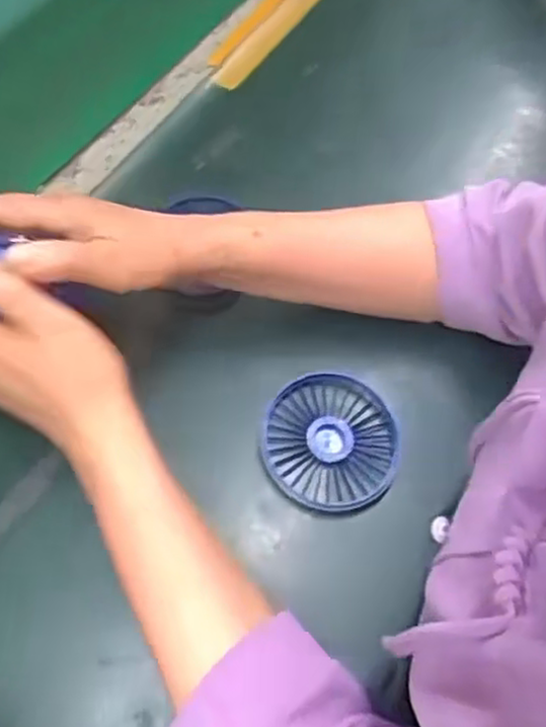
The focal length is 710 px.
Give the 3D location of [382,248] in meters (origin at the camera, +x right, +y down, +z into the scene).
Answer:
(0.070, -0.075, 0.459)

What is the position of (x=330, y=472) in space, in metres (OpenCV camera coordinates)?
(0.035, 0.066, 0.474)

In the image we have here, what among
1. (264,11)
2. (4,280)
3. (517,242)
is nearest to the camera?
(4,280)

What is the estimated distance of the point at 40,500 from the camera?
0.452 metres

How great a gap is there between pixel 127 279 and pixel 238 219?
0.081 m

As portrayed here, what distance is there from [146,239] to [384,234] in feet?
0.514

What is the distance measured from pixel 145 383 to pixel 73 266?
0.133m

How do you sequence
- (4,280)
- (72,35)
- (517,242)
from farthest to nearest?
(72,35) > (517,242) > (4,280)

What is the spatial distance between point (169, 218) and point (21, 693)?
0.280 metres

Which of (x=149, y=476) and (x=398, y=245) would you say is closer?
(x=149, y=476)

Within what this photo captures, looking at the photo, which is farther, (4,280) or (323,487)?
(323,487)

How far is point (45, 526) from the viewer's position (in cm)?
44.5

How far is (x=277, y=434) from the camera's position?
48.4 cm

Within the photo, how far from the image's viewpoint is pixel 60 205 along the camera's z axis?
40.0 centimetres

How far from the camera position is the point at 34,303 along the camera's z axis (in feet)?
1.207

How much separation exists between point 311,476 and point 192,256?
0.526ft

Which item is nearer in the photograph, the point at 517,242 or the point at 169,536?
the point at 169,536

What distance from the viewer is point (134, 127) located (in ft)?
1.880

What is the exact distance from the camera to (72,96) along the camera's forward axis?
72.4cm

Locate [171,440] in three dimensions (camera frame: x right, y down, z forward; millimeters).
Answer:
(-70, 51, 498)

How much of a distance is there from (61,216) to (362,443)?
9.45 inches

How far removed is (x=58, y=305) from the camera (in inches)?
14.66

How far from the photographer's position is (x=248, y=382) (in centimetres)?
51.5
